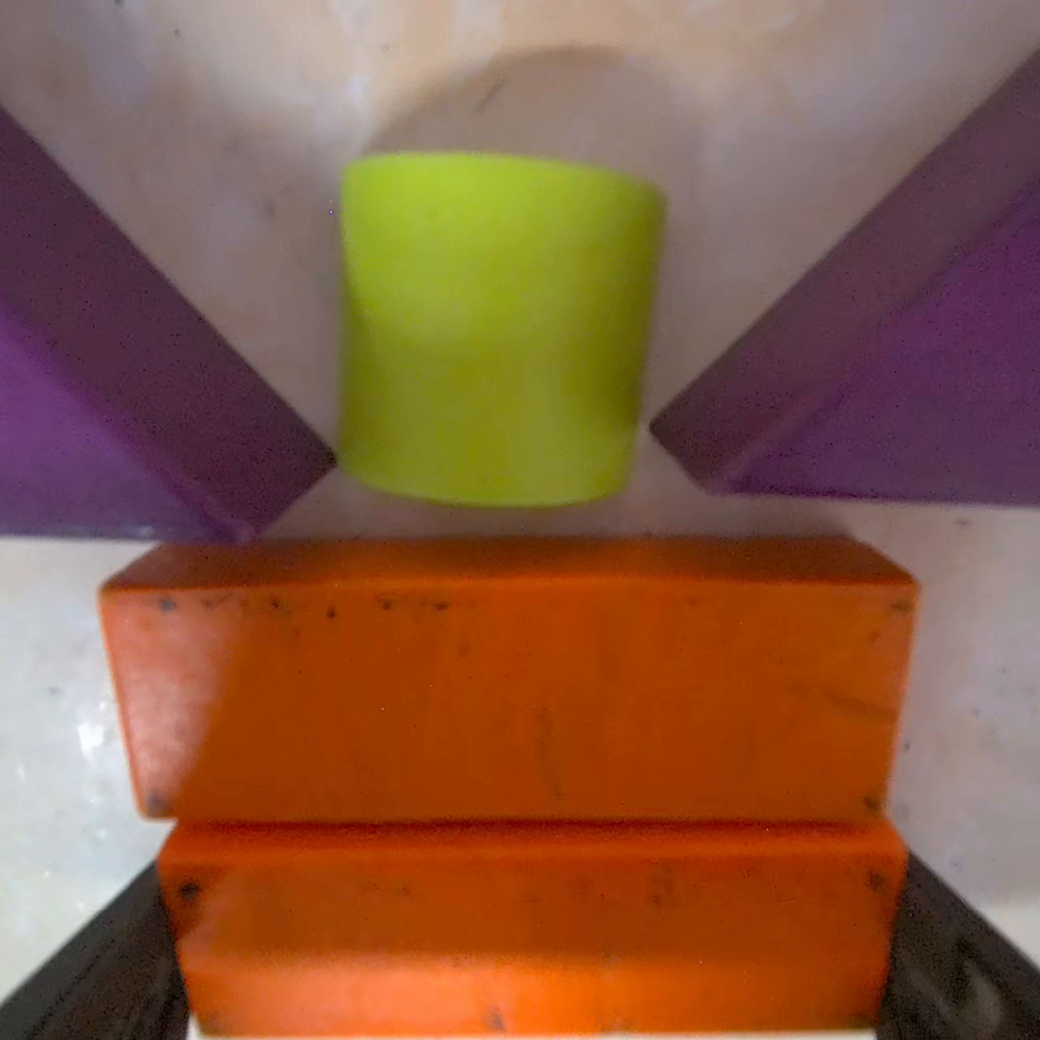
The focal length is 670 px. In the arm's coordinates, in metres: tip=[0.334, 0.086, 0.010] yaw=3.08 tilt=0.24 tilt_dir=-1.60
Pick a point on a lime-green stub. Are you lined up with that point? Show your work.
Lime-green stub: pixel (497, 333)
Going straight down, the gripper lands at: (505, 891)
Offset right in the picture ≈ -0.001 m
Offset up in the picture ≈ 0.071 m
Picture right, in the arm's axes = (cos(yaw), sin(yaw)) = (cos(3.08), sin(3.08)) = (-0.998, 0.062)
Picture up, in the arm's axes = (-sin(yaw), cos(yaw)) = (-0.062, -0.998)
Move = offset right · picture right + offset up · picture up = -0.001 · (-0.998, 0.062) + 0.071 · (-0.062, -0.998) = (-0.003, -0.071) m
Goal = tip + move = (0.334, 0.086) + (-0.003, -0.071) = (0.331, 0.015) m
Distance to move = √((-0.003)² + (-0.071)²) = 0.071 m
Lined up (within 0.02 m)? 0.071 ≥ 0.02, so no
